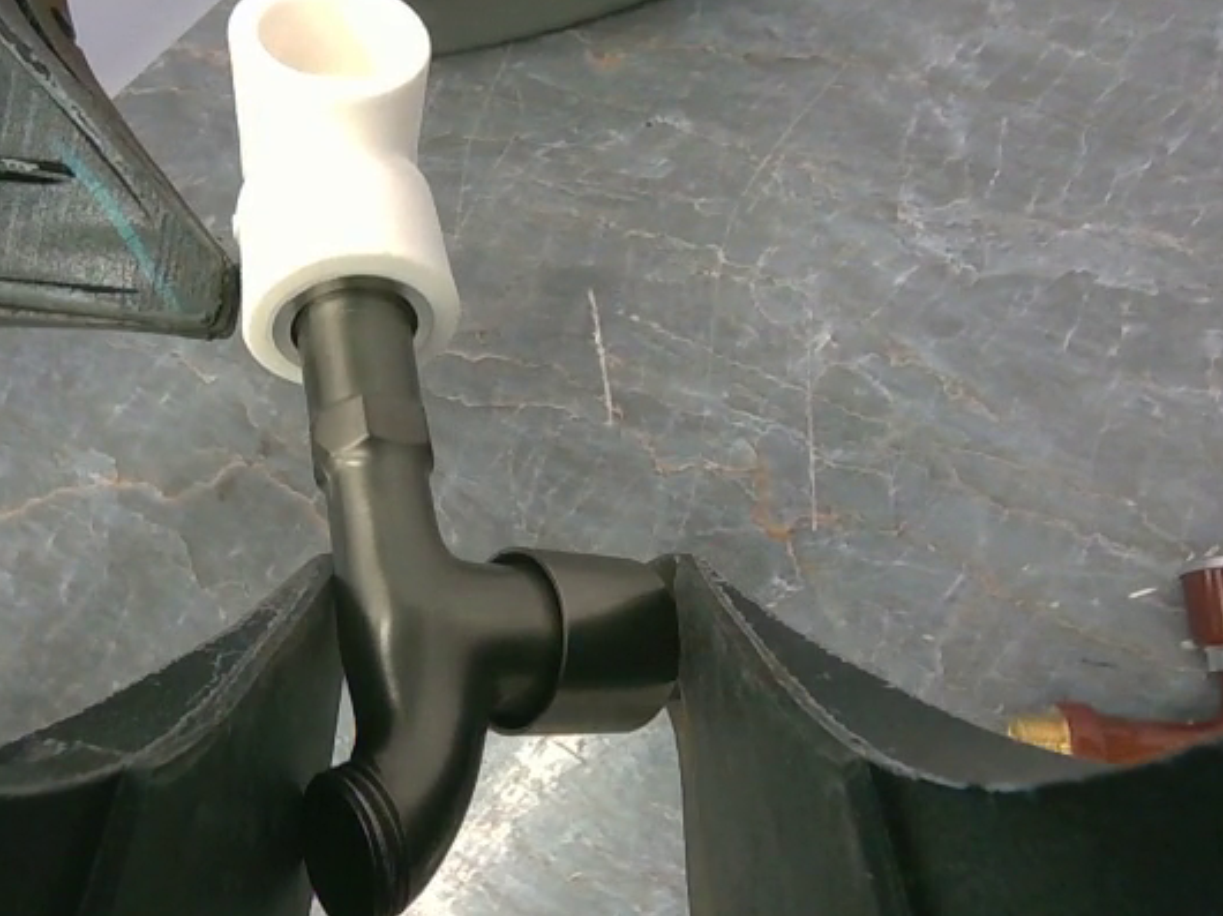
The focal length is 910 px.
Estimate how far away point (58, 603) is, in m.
0.403
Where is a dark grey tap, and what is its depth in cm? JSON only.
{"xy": [398, 589], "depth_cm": 12.5}
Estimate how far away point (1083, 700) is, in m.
0.279
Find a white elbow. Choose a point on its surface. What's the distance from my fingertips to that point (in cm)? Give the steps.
Where the fingertips would meet: pixel (512, 578), depth ≈ 14.9 cm
White elbow: pixel (342, 151), depth ≈ 15.2 cm
Ahead = object depth - fingertip depth = 15.2 - 14.9 = 0.3 cm
Right of the fingertips ≈ -2.9 cm
Down from the fingertips ≈ -7.1 cm
Distance = sqrt(ahead^2 + right^2 + down^2) = sqrt(0.3^2 + (-2.9)^2 + (-7.1)^2) = 7.7 cm
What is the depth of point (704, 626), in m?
0.121
